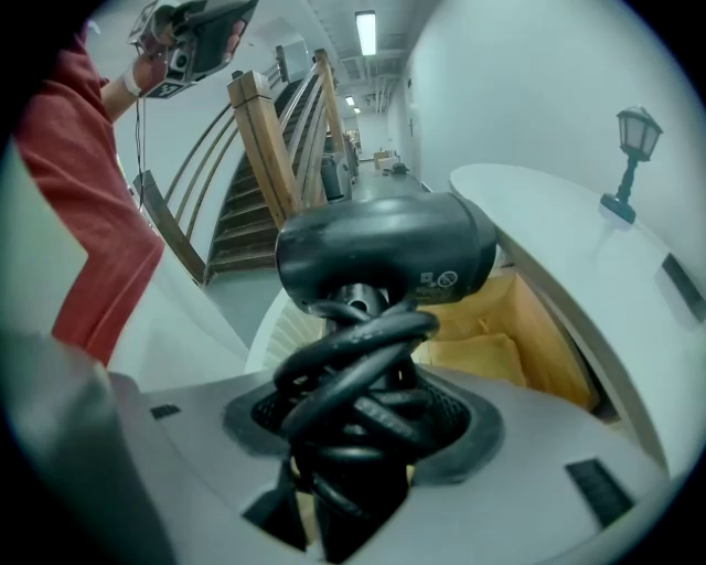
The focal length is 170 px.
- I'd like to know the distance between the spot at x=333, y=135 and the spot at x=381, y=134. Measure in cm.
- Looks like 387.3 cm.
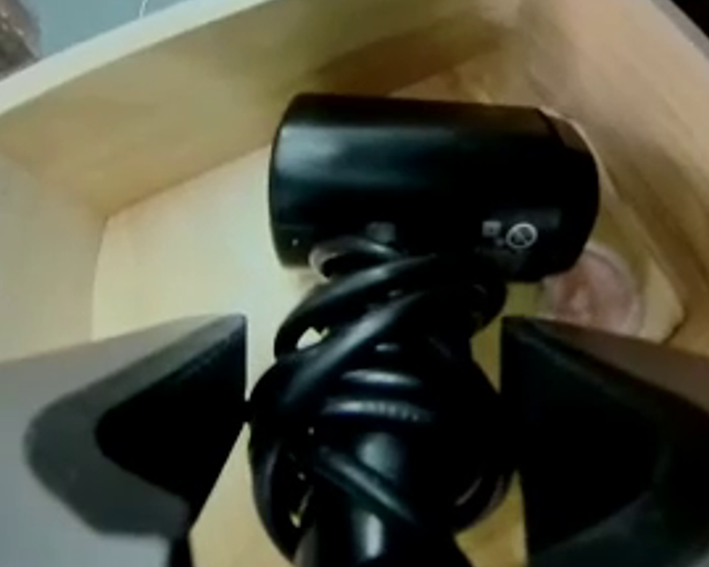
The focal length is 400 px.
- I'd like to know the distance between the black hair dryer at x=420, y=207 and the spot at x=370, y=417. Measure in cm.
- Looks like 6.5 cm.
